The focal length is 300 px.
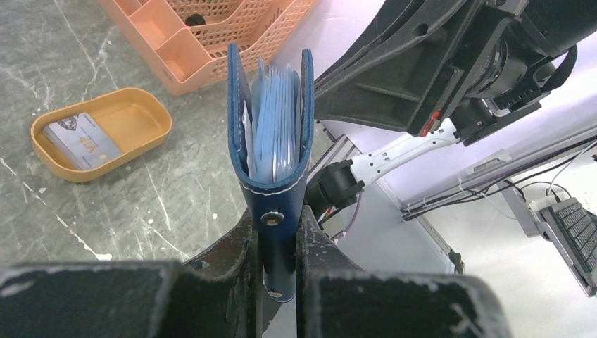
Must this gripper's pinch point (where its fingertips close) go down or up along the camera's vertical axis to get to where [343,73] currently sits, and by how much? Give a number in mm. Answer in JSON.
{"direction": "up", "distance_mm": 74}

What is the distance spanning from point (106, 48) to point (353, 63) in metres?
0.570

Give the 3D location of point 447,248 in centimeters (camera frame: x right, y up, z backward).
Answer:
(48.2, -25.1, -97.3)

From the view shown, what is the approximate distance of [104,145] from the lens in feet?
1.487

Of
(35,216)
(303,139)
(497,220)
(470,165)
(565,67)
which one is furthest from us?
(497,220)

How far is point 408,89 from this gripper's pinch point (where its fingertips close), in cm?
11.9

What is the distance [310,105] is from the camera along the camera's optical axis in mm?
98

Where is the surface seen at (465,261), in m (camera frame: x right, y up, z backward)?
(0.602, -0.324, -1.080)

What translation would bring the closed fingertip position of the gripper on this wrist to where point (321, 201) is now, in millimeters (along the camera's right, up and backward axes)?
(55, -46, -479)

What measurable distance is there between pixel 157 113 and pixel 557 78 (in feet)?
1.813

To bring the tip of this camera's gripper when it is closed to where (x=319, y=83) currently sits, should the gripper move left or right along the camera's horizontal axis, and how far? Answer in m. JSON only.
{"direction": "right", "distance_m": 0.019}

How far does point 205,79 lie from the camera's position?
637 mm

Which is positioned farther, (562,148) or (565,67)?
(562,148)

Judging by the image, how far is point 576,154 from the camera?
62.5 centimetres

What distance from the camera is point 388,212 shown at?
86.0 centimetres

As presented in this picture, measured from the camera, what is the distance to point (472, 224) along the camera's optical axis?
1.024 m

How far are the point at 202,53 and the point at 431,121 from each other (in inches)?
20.05

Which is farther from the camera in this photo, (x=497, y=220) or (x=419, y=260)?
(x=497, y=220)

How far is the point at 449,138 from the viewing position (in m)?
0.525

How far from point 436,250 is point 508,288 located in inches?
16.64

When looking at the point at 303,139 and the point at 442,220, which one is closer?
the point at 303,139

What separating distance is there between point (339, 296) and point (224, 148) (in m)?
0.609

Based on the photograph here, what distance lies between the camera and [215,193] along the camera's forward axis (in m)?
0.561

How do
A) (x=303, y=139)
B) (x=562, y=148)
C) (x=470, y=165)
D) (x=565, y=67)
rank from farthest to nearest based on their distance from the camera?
(x=470, y=165) → (x=562, y=148) → (x=565, y=67) → (x=303, y=139)

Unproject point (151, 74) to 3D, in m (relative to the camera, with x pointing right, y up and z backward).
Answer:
(-0.287, 0.190, -0.594)

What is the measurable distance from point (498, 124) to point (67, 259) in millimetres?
670

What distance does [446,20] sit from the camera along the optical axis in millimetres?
170
